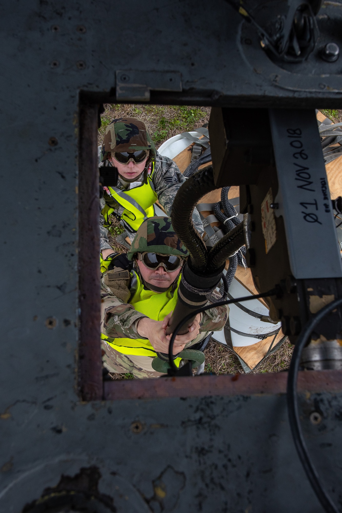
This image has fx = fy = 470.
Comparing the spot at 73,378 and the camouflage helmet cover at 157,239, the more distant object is the camouflage helmet cover at 157,239.
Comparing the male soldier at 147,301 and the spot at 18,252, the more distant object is the male soldier at 147,301.
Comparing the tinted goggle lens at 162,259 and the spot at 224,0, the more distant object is the tinted goggle lens at 162,259.
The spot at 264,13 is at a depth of 44 inches.
